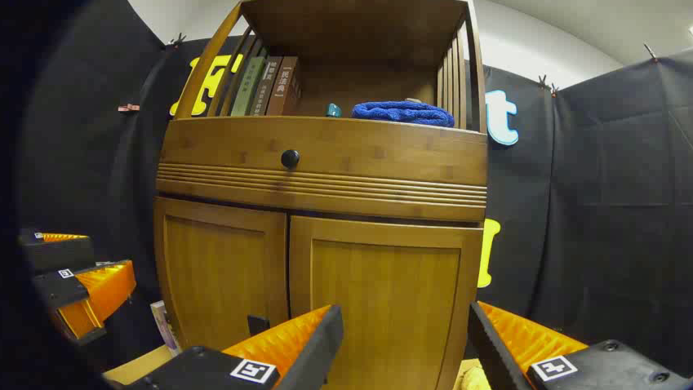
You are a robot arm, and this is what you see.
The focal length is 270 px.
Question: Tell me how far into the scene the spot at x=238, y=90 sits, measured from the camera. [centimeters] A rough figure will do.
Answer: 57 centimeters.

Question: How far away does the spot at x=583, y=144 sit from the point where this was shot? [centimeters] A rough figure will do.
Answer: 74 centimeters.

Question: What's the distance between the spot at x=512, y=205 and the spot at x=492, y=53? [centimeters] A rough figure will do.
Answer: 87 centimeters.

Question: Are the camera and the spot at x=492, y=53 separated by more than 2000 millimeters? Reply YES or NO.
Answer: NO.

